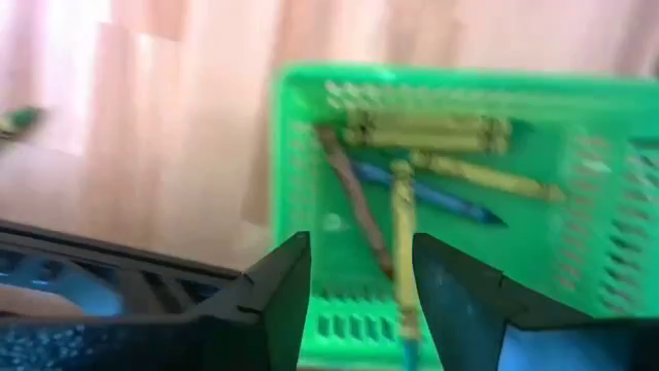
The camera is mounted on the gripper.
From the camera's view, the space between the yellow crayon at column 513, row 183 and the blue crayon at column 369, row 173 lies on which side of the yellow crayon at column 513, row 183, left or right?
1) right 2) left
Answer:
2)
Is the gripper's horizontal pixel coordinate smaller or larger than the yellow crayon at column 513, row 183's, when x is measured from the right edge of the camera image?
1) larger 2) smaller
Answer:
1)
